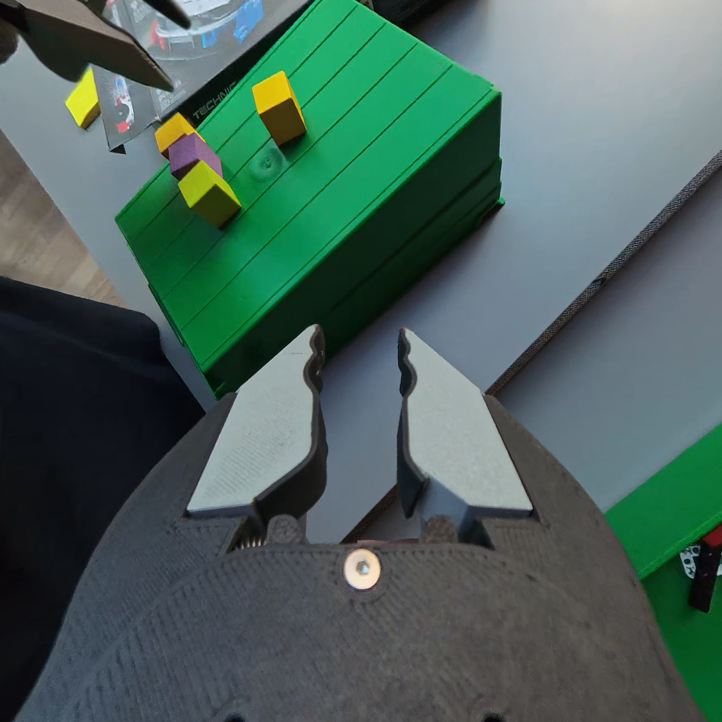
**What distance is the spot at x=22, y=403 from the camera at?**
8.3 inches

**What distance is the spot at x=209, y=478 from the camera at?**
2.7 inches

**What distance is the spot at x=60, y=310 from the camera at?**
11.3 inches

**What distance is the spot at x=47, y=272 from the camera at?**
69.3 inches

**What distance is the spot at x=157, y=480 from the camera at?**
2.7 inches

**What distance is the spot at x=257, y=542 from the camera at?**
2.6 inches

